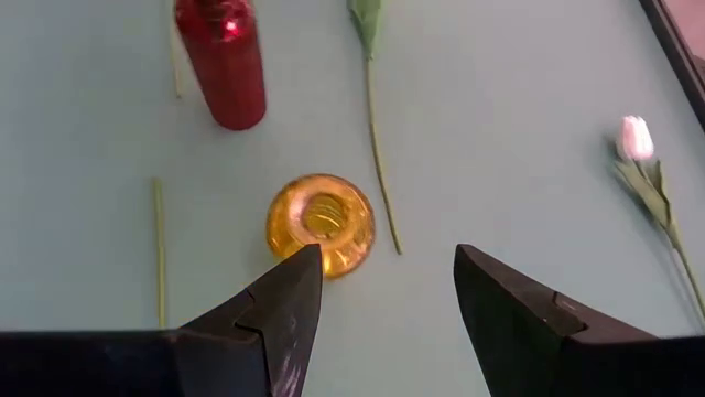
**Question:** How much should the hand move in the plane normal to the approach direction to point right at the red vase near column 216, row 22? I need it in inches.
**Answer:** Move the gripper 3.9 inches to the left and 3.2 inches up.

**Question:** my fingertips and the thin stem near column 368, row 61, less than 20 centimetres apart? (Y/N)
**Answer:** N.

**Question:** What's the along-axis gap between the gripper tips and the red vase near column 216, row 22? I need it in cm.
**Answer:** Close to 15.2 centimetres.

